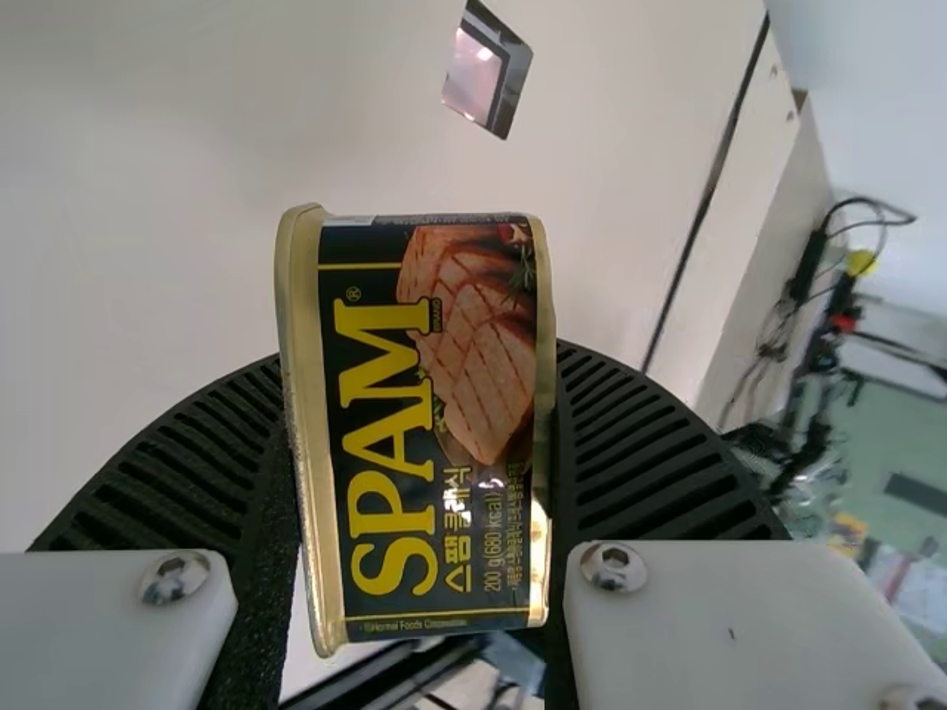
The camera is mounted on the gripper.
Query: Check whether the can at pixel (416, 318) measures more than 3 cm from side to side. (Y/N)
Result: Y
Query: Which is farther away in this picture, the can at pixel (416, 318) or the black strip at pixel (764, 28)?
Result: black strip
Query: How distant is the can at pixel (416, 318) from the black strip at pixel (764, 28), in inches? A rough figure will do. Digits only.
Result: 26
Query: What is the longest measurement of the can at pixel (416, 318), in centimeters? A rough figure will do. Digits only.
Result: 8
